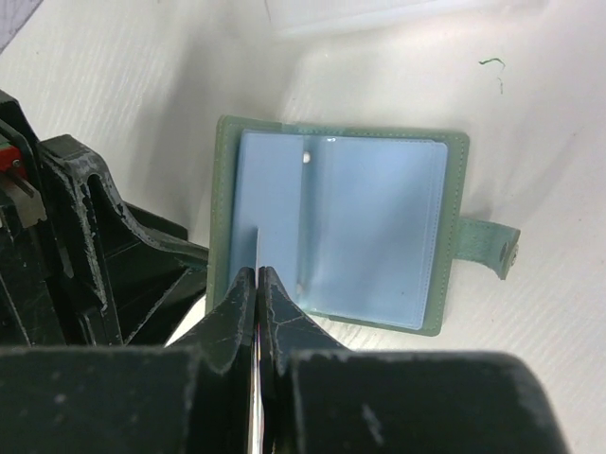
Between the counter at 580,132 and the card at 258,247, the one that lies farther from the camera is the counter.
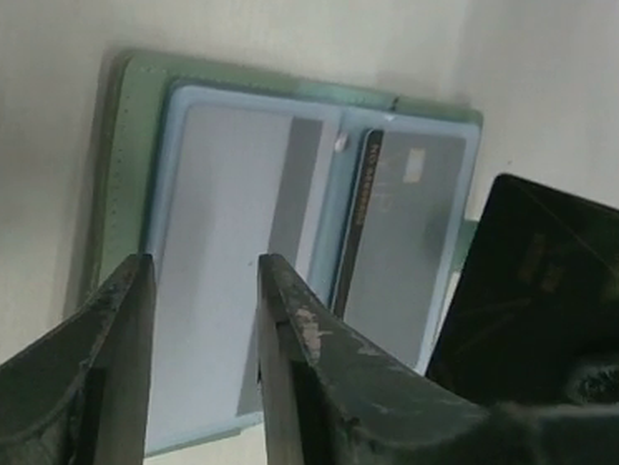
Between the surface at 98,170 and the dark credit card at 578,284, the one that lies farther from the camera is the dark credit card at 578,284.
